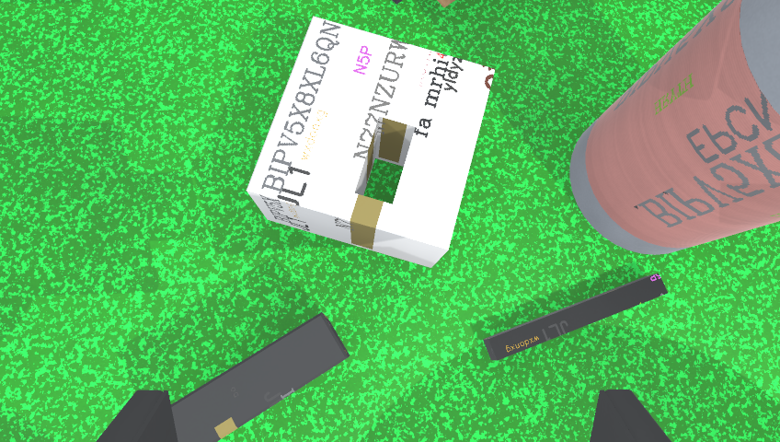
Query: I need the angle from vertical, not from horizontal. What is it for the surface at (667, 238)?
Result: Approx. 0°.
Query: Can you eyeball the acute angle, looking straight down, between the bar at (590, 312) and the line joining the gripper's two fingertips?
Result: Approx. 20°.
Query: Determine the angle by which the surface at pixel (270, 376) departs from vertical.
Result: Approx. 90°.
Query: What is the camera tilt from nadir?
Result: Approx. 15°.
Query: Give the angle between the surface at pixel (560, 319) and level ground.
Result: Approx. 0°.
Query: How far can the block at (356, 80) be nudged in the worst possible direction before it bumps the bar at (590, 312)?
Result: Approx. 3.4cm.
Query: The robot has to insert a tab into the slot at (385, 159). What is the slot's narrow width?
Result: Approx. 1.3cm.
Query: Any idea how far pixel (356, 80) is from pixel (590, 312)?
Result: Approx. 12.2cm.
